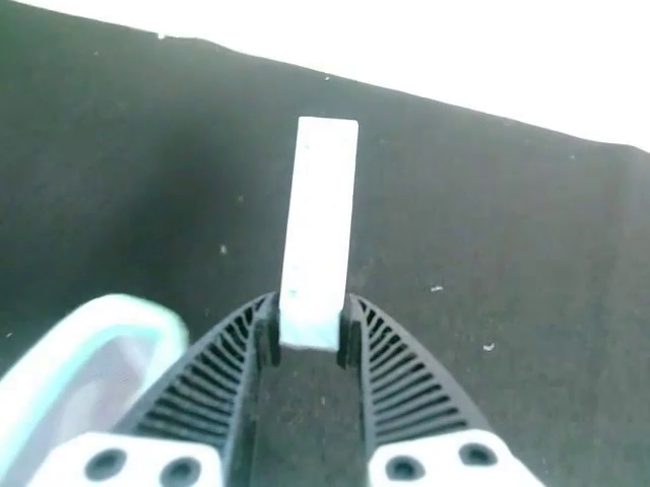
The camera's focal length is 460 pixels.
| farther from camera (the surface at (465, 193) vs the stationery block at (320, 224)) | The surface at (465, 193). |
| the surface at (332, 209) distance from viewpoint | 0.14 m. |
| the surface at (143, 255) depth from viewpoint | 0.41 m. |
